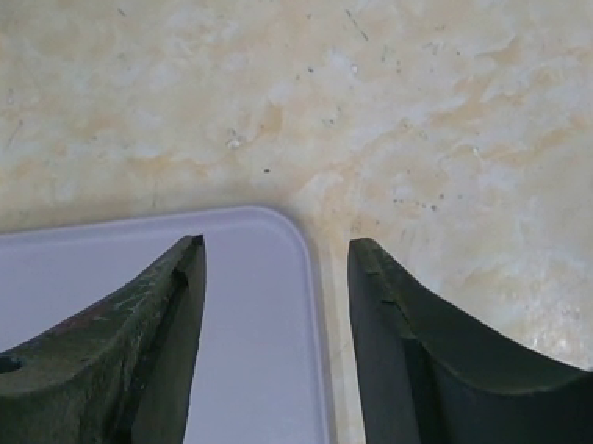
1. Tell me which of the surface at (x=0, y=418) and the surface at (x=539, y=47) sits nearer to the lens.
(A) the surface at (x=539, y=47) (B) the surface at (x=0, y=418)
(B) the surface at (x=0, y=418)
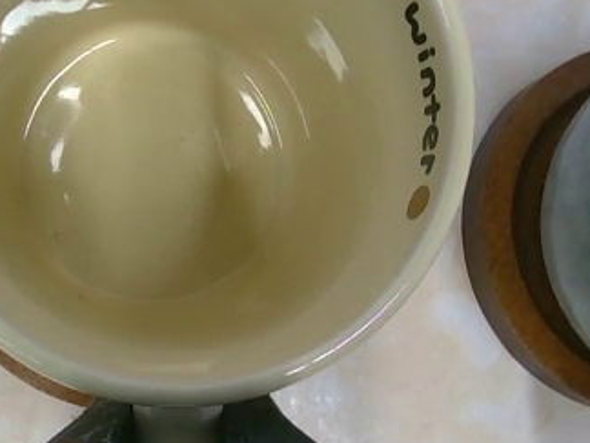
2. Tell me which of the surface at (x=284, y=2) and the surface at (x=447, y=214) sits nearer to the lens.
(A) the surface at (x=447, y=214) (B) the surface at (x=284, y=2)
(A) the surface at (x=447, y=214)
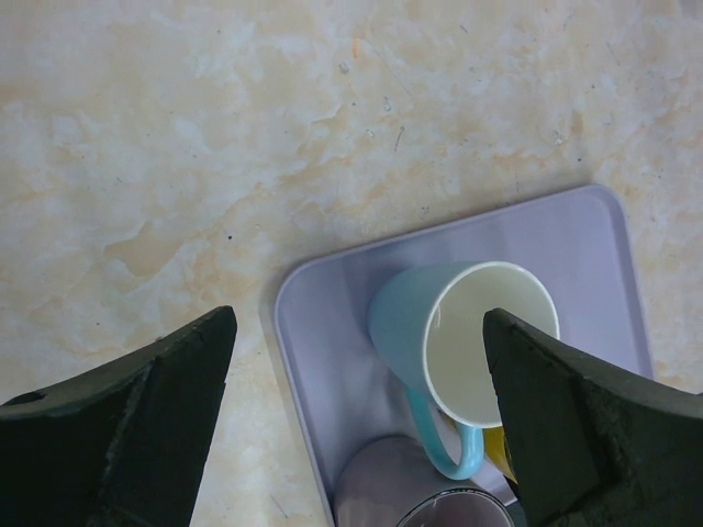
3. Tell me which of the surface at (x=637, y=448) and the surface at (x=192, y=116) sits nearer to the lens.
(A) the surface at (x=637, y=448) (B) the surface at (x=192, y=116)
(A) the surface at (x=637, y=448)
